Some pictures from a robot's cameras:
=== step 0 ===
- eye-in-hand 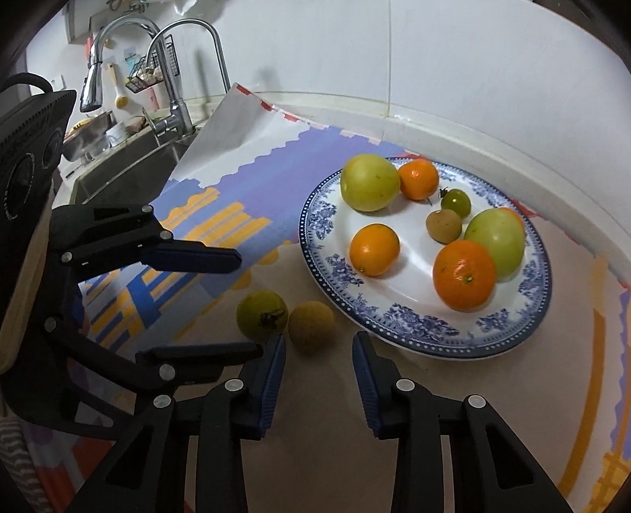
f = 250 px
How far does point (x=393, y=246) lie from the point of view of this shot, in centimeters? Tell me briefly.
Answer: Point (x=393, y=246) is at a depth of 14.6 centimeters.
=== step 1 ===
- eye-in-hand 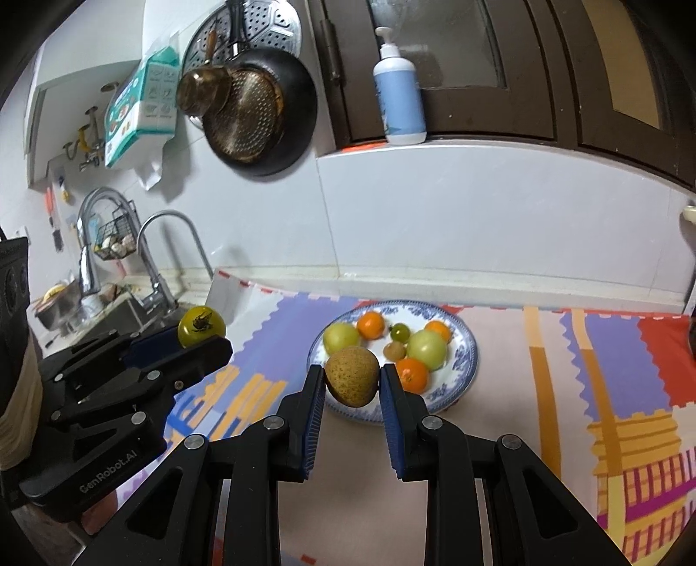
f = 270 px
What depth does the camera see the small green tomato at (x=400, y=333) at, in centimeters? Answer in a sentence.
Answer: Looking through the camera, the small green tomato at (x=400, y=333) is about 34.8 centimeters away.
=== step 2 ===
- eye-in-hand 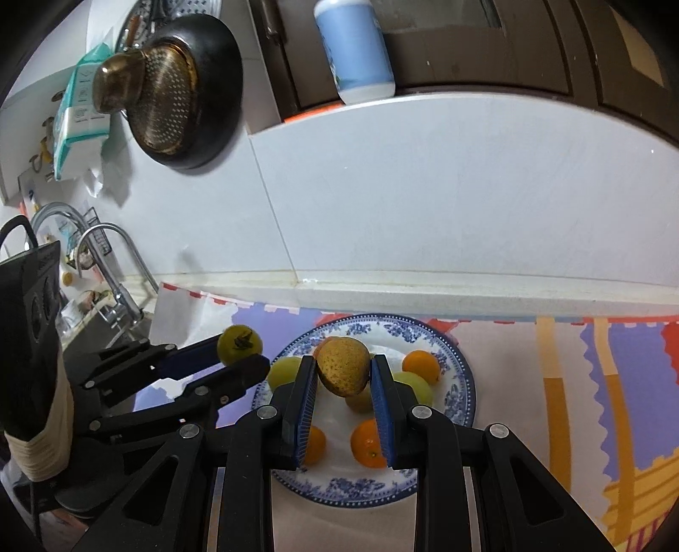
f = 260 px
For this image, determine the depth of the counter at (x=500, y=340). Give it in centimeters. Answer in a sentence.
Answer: The z-distance from the camera to the counter at (x=500, y=340) is 24.3 centimeters.
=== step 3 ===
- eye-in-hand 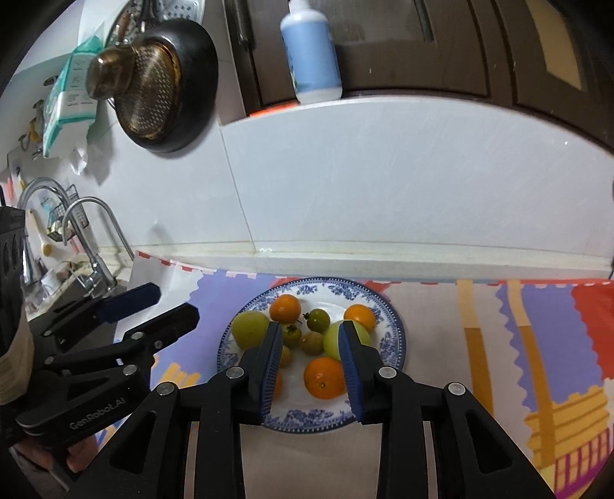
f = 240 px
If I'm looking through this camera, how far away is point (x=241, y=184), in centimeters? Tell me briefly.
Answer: Measured from the camera, point (x=241, y=184) is 31.1 centimeters away.
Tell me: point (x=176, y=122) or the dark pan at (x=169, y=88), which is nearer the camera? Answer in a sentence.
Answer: Of the two, point (x=176, y=122) and the dark pan at (x=169, y=88), the one nearest the camera is the dark pan at (x=169, y=88).
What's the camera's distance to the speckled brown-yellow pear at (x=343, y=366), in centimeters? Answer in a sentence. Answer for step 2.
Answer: The speckled brown-yellow pear at (x=343, y=366) is at a depth of 10.6 centimeters.
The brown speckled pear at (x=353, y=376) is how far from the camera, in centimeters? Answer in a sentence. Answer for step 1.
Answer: As far as I can tell, the brown speckled pear at (x=353, y=376) is 10.6 centimeters from the camera.
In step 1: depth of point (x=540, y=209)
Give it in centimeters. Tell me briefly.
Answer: The z-distance from the camera to point (x=540, y=209) is 28.3 centimeters.
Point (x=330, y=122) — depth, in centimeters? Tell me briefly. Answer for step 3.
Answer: The camera is separated from point (x=330, y=122) by 23.1 centimeters.
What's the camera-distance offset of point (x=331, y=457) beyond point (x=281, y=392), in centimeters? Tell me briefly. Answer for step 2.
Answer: The extra depth of point (x=331, y=457) over point (x=281, y=392) is 10.2 centimeters.
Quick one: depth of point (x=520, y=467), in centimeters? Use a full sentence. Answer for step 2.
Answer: The distance from the camera to point (x=520, y=467) comes out to 4.8 centimeters.
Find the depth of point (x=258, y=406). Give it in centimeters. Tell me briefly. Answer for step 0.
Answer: Point (x=258, y=406) sits 6.8 centimeters from the camera.
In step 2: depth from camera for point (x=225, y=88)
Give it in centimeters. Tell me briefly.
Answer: Along the camera's viewing axis, point (x=225, y=88) is 18.9 centimeters out.
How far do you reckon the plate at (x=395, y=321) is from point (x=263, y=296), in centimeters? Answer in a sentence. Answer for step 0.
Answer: Taking depth into account, the plate at (x=395, y=321) and point (x=263, y=296) are 7.5 centimeters apart.
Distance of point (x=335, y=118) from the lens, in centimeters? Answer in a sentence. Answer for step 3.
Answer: As far as I can tell, point (x=335, y=118) is 22.7 centimeters from the camera.
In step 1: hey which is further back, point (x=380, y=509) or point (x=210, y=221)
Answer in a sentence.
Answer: Of the pair point (x=380, y=509) and point (x=210, y=221), the one farther out is point (x=210, y=221).
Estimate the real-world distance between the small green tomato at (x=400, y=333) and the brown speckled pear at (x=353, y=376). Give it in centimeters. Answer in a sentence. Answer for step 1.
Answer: In the real scene, the small green tomato at (x=400, y=333) and the brown speckled pear at (x=353, y=376) are separated by 25.0 centimeters, point to point.
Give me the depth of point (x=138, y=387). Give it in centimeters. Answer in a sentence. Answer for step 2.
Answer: As far as I can tell, point (x=138, y=387) is 11.8 centimeters from the camera.
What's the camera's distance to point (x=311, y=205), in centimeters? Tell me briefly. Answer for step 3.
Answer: Looking through the camera, point (x=311, y=205) is about 30.5 centimeters away.
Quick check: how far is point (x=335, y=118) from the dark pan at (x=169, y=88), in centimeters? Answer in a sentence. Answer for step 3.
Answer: The estimated distance from the dark pan at (x=169, y=88) to point (x=335, y=118) is 21.4 centimeters.
